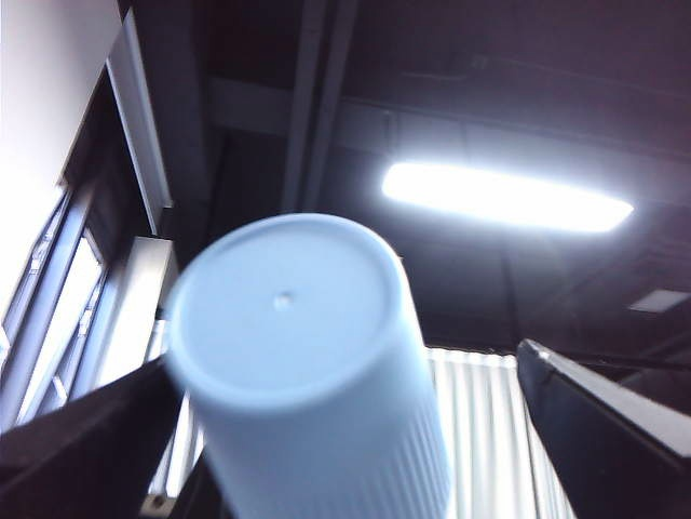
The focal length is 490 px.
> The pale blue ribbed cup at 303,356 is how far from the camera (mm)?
93 mm
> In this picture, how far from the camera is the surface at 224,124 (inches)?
107 in
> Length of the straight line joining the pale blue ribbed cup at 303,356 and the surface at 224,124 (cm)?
283 cm
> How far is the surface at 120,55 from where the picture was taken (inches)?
84 in
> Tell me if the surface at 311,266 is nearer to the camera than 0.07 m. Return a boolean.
false
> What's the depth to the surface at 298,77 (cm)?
230 cm
